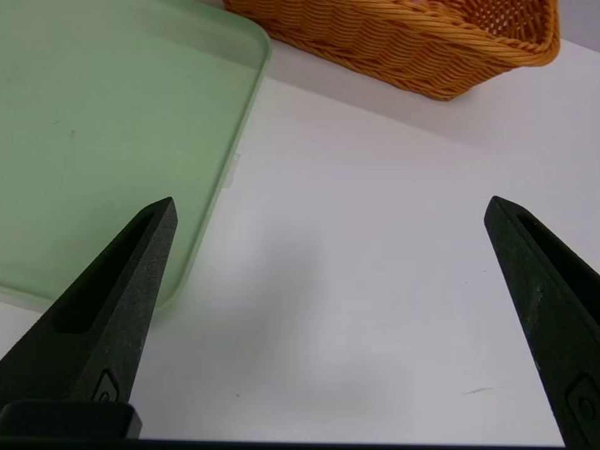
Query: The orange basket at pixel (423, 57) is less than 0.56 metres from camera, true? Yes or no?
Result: yes
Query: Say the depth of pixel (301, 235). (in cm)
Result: 28.1 centimetres
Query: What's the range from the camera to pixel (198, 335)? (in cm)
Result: 23.7 centimetres
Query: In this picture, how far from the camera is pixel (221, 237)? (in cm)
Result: 26.7 centimetres
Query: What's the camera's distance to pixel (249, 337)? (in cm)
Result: 24.3 centimetres
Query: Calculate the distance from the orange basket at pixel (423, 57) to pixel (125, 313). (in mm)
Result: 311 millimetres
